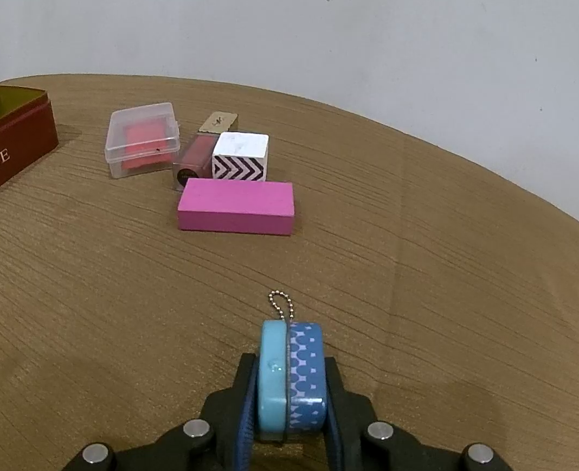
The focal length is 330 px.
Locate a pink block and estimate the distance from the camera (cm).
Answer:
[235, 214], 17.1 cm

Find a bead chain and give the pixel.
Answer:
(290, 306)

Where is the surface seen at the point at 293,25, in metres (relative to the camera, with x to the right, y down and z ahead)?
(0.004, -0.219, 0.298)

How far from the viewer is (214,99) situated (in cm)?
31.8

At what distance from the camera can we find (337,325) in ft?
0.47

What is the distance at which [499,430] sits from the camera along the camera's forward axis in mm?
108

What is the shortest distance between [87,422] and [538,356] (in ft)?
0.72

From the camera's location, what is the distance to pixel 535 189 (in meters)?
0.30

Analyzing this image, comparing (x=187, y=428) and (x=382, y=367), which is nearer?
(x=187, y=428)

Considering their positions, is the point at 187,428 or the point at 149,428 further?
the point at 149,428

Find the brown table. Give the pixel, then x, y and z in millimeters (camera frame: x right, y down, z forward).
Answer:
[509, 281], at (141, 25, 179)

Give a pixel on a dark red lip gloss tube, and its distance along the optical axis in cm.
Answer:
[198, 156], 19.8 cm

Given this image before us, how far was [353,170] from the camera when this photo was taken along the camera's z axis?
241 mm

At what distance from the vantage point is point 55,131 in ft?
0.75

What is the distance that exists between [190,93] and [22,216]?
0.724 ft

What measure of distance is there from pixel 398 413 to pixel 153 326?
10.8cm

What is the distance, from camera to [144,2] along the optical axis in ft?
1.03

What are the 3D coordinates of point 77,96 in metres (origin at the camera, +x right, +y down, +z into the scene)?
(-0.256, -0.178, 0.325)

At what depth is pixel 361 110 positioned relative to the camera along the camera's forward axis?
33.2 centimetres

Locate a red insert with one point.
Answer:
(140, 139)

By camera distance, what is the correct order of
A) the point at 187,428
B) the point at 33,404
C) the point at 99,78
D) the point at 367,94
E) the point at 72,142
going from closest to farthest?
the point at 187,428
the point at 33,404
the point at 72,142
the point at 367,94
the point at 99,78

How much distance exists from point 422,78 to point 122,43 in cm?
37.4
